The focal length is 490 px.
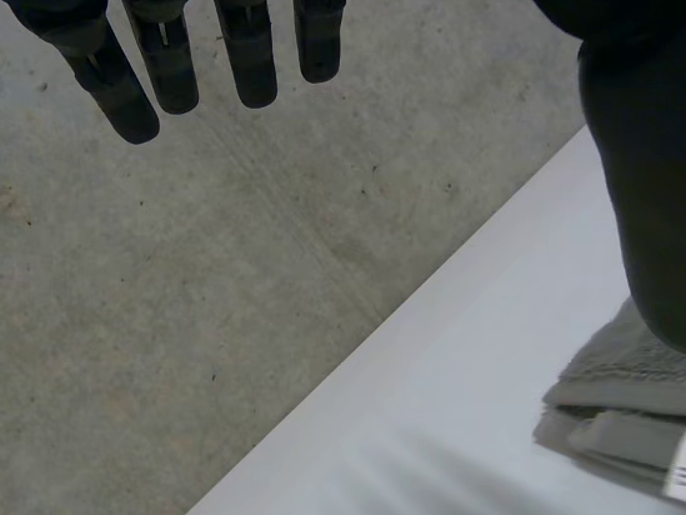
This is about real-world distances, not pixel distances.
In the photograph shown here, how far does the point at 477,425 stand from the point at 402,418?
0.294 feet

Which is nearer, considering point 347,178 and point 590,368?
point 590,368

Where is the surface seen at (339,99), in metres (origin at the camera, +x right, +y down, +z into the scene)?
(-0.005, -0.217, 0.677)

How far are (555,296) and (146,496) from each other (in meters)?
0.50

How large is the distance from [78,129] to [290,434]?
0.43m

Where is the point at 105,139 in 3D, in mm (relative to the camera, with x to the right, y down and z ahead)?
(-283, -141, 579)

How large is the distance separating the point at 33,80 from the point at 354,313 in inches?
18.79

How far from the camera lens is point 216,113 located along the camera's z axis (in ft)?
2.04

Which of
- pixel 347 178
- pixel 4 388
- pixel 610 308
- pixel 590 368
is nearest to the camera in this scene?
pixel 590 368

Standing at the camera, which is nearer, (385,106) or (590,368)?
(590,368)

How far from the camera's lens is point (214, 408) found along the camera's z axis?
59.3 cm

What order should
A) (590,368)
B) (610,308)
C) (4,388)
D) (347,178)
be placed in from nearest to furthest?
1. (590,368)
2. (610,308)
3. (4,388)
4. (347,178)

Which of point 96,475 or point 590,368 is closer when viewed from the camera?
point 590,368

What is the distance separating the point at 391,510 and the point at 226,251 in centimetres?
38.0

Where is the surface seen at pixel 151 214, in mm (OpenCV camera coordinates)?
(-231, -52, 588)

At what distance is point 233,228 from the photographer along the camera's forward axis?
618 mm

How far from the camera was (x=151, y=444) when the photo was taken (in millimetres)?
567

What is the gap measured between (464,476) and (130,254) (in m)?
0.45

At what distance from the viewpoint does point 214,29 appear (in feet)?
2.07

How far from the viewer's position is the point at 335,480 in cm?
41.1

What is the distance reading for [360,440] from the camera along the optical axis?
0.44 m

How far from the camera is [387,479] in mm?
363

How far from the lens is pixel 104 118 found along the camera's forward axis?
58.1 cm
